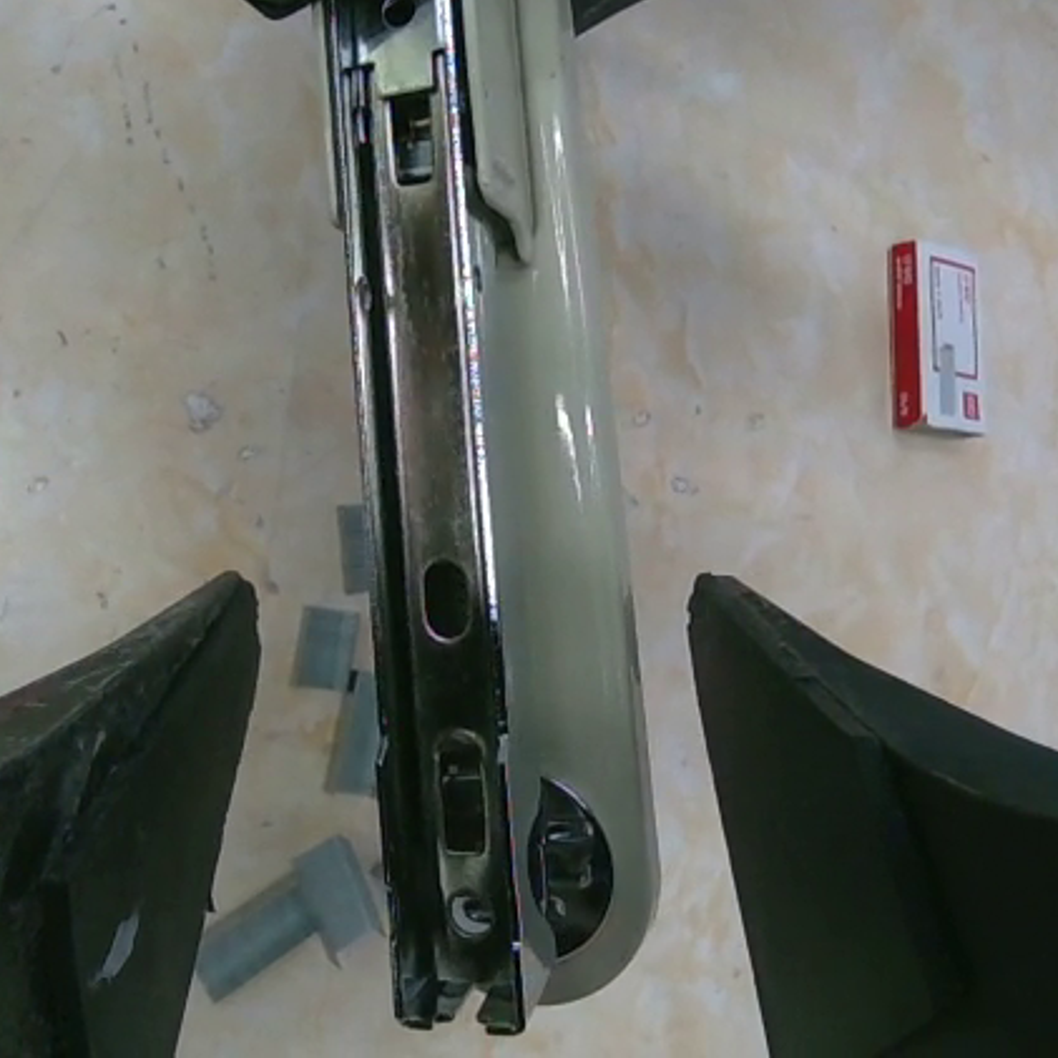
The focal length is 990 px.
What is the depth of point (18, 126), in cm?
21.6
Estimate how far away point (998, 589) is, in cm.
37.5
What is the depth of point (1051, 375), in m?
0.407
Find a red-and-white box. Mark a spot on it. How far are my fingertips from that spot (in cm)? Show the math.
Where the fingertips would meet: pixel (480, 597), depth ~ 14.9 cm
Red-and-white box: pixel (938, 365), depth ~ 35.0 cm
Ahead = object depth - fingertip depth = 35.0 - 14.9 = 20.1 cm
Right of the fingertips ~ 15.9 cm
Down from the fingertips ~ -5.5 cm
Straight-line distance = sqrt(ahead**2 + right**2 + down**2) = sqrt(20.1**2 + 15.9**2 + (-5.5)**2) = 26.2 cm
